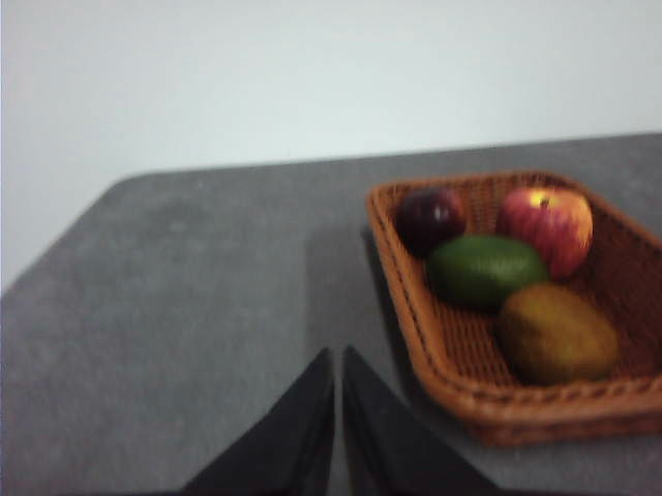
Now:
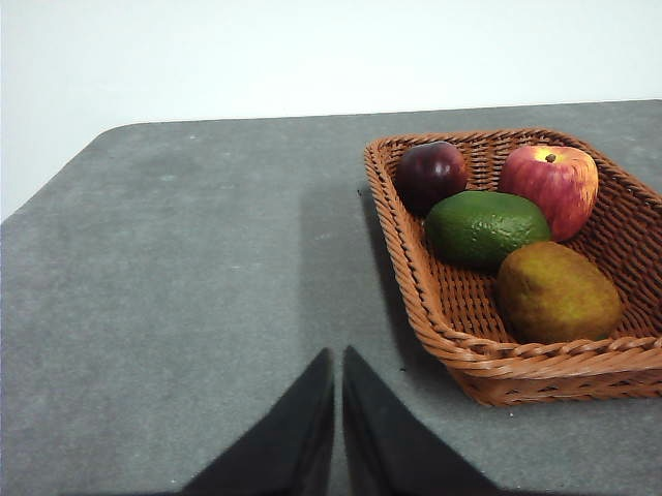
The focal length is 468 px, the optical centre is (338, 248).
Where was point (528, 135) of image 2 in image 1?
[523, 179]
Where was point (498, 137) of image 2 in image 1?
[494, 182]
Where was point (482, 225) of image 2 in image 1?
[481, 268]
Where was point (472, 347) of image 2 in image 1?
[474, 394]
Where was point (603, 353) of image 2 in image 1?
[601, 396]
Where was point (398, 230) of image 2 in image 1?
[400, 274]
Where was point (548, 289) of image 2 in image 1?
[547, 332]
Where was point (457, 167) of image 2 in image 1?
[456, 211]
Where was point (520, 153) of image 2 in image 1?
[516, 197]
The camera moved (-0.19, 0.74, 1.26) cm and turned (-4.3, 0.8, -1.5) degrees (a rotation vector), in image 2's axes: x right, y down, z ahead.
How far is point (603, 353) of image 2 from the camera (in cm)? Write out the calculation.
In image 1: (601, 396)
Lens distortion: small
Corrected for the turn = (601, 396) rotated by (4.3, -0.8, 1.5) degrees = (584, 364)
Disparity in x = 584 - 603 = -19 px
Pixels from centre = 584 - 338 = 246 px
Depth = (focal length · move right - pixels from centre · move ahead) / disparity = (468 · (-0.19) - 246 · 1.26) / (-19) = (-88.92 - 309.96) / (-19) = -398.88 / (-19) = 21.0 cm
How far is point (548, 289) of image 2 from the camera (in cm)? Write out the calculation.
In image 1: (547, 332)
Lens distortion: small
Corrected for the turn = (547, 332) rotated by (4.3, -0.8, 1.5) degrees = (535, 301)
Disparity in x = 535 - 548 = -13 px
Pixels from centre = 535 - 338 = 197 px
Depth = (focal length · move right - pixels from centre · move ahead) / disparity = (468 · (-0.19) - 197 · 1.26) / (-13) = (-88.92 - 248.22) / (-13) = -337.14 / (-13) = 25.9 cm
